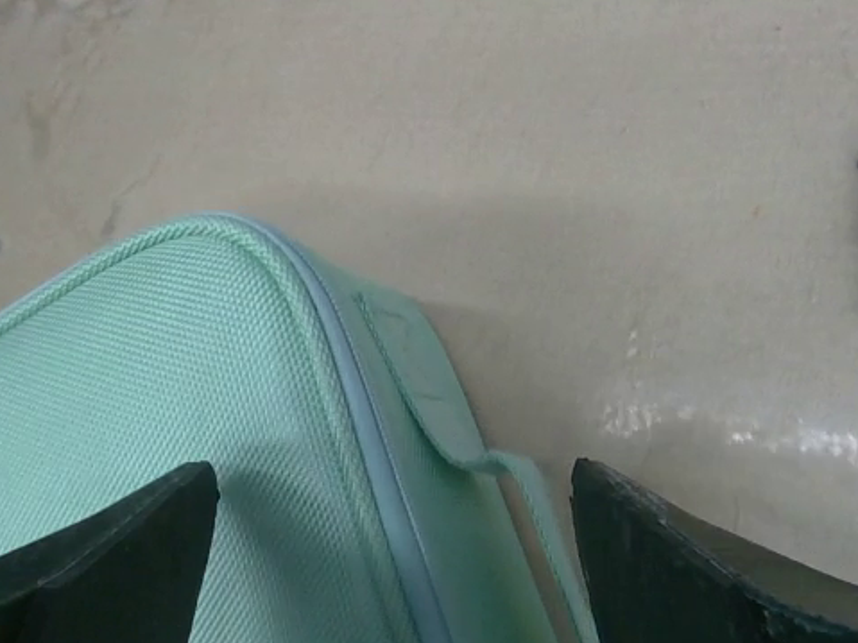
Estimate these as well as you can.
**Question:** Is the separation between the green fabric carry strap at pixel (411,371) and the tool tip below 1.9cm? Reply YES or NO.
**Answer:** NO

